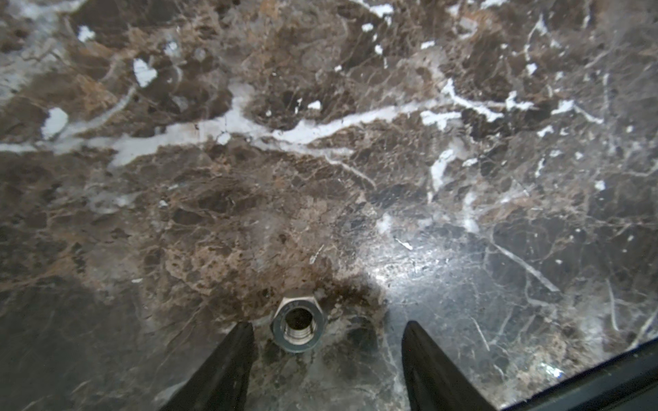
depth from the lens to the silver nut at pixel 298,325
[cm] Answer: It's roughly 10.3 centimeters from the lens.
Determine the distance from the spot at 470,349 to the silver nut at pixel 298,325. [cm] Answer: Estimated: 8.7 centimeters.
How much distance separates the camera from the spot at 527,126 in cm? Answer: The camera is 11.6 centimeters from the spot at 527,126.
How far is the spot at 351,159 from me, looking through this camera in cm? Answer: Close to 10.6 centimeters.
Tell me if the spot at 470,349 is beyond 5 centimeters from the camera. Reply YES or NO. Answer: YES.
